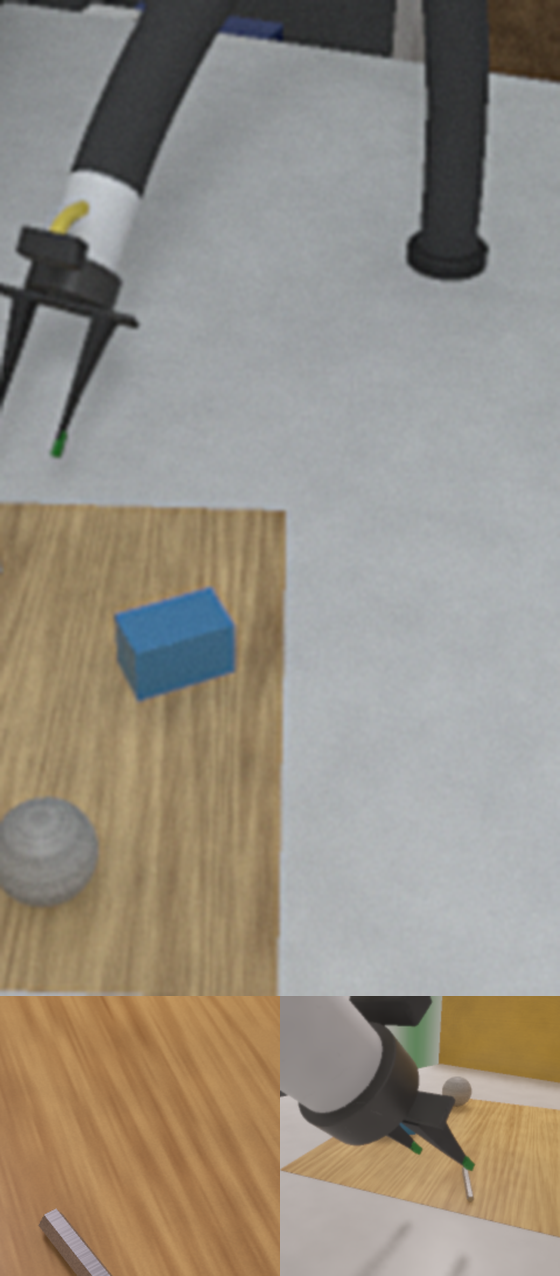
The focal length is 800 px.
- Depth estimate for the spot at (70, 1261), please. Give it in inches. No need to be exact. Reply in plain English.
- The spot at (70, 1261) lies at roughly 9 inches from the camera.
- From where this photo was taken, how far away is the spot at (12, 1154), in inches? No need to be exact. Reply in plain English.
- From where the picture was taken, the spot at (12, 1154) is about 11 inches away.
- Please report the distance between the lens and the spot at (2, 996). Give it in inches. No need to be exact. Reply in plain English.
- The camera sees the spot at (2, 996) at a depth of 13 inches.
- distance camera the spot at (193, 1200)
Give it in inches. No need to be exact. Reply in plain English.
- The spot at (193, 1200) lies at roughly 10 inches from the camera.
